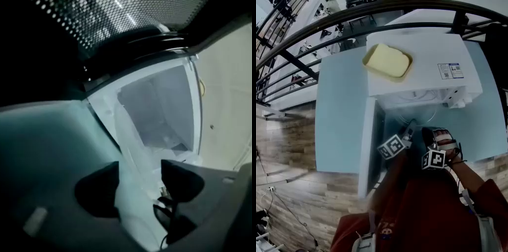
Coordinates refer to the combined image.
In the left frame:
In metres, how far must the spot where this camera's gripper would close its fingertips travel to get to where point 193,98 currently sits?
0.176

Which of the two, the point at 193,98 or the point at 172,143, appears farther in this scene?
the point at 172,143

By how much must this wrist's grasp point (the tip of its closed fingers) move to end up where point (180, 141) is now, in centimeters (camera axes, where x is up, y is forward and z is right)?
(-1.8, 16.3, 21.2)

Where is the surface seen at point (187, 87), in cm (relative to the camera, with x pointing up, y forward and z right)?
(8.9, 12.4, 13.8)

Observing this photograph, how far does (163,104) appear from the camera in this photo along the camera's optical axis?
34.5 cm

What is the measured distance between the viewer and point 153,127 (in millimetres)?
453

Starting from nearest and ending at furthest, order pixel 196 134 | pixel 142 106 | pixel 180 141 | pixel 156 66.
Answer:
pixel 156 66
pixel 196 134
pixel 180 141
pixel 142 106

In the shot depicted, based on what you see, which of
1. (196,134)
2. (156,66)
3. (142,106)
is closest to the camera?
(156,66)

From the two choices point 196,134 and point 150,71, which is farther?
point 196,134

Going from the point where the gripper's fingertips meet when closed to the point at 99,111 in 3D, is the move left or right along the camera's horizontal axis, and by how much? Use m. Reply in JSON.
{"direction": "left", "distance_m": 0.083}

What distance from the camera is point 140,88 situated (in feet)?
1.185

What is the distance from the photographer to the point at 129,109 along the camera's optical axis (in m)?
0.418

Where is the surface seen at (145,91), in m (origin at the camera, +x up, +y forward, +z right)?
(0.185, 0.368, 0.101)

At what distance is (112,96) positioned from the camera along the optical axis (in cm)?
14.2

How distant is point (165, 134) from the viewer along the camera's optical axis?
0.353 m

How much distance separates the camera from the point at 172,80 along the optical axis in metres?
0.166

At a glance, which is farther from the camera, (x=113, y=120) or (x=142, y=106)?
(x=142, y=106)

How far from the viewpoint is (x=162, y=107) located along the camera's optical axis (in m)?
0.392

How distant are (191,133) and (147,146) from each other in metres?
0.216

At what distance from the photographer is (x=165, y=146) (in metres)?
0.303

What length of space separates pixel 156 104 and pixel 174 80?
24.2cm

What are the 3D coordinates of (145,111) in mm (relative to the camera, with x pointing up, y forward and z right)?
(83, 421, 116)

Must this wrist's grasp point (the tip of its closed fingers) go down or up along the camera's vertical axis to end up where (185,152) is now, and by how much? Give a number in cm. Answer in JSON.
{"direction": "down", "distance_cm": 5.4}

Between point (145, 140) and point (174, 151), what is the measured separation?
17.4 centimetres

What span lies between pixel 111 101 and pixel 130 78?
0.189ft

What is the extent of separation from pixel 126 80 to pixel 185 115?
200mm
